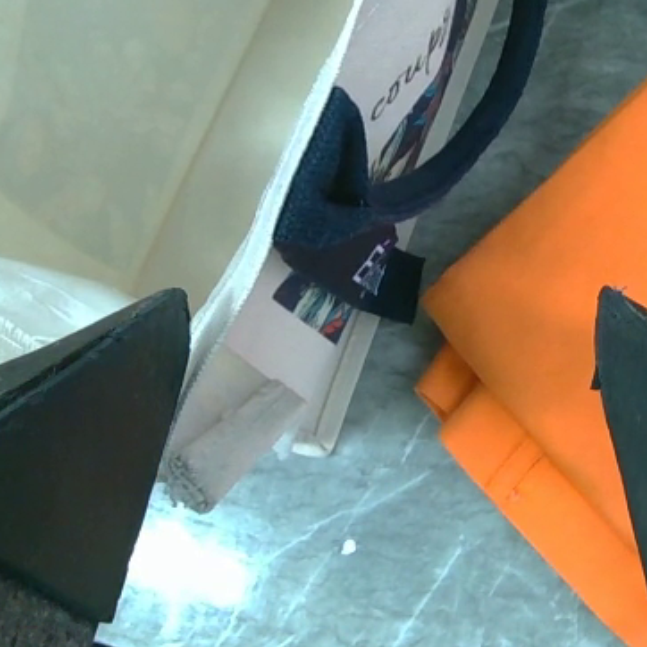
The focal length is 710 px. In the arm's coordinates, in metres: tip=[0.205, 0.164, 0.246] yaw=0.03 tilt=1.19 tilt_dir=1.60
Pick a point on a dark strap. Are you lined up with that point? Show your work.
Dark strap: pixel (333, 215)
Where the gripper would land, going straight down: (413, 393)
Offset right in the picture ≈ -0.012 m
Offset up in the picture ≈ 0.022 m
Picture right, in the arm's axes = (cos(yaw), sin(yaw)) = (cos(0.03), sin(0.03)) = (1.000, 0.030)
Picture up, in the arm's axes = (-sin(yaw), cos(yaw)) = (-0.030, 1.000)
Move = offset right × picture right + offset up × picture up = -0.012 × (1.000, 0.030) + 0.022 × (-0.030, 1.000) = (-0.013, 0.022) m
Target = tip + move = (0.205, 0.164) + (-0.013, 0.022) = (0.192, 0.186) m
Distance to move = √((-0.013)² + 0.022²) = 0.026 m
Lined up (within 0.02 m)? 0.026 ≥ 0.02, so no
